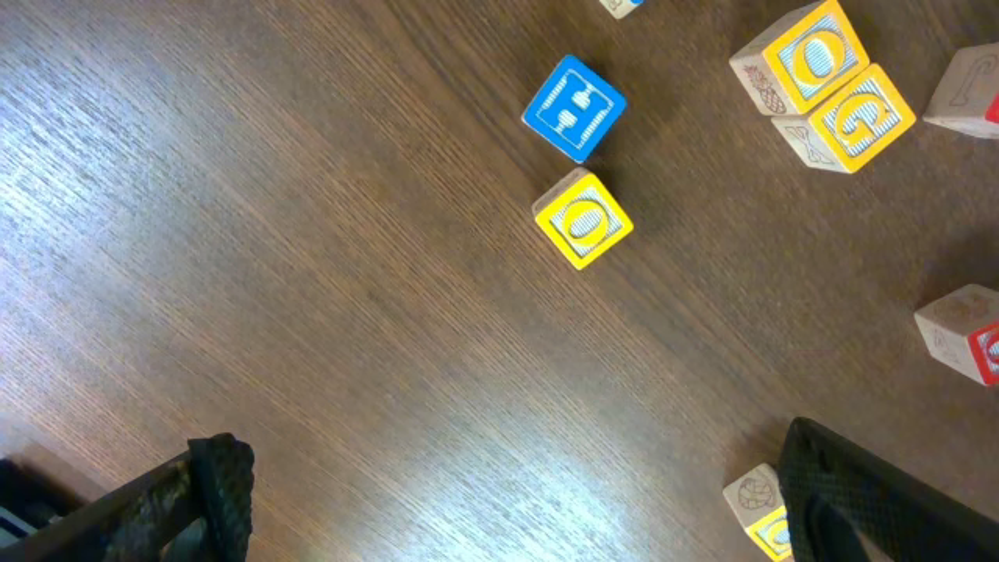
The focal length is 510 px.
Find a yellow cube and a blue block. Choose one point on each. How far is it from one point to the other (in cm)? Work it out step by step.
Yellow cube: pixel (581, 217), depth ≈ 20.9 cm
Blue block: pixel (578, 106), depth ≈ 19.5 cm
Offset across the image ≈ 4.1 cm
Depth offset = 20.9 - 19.5 = 1.4 cm
Distance = sqrt(offset across the image^2 + depth offset^2) = sqrt(4.1^2 + 1.4^2) = 4.3 cm
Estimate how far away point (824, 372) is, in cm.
26.3
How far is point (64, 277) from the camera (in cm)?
25.3
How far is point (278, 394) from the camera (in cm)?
27.1
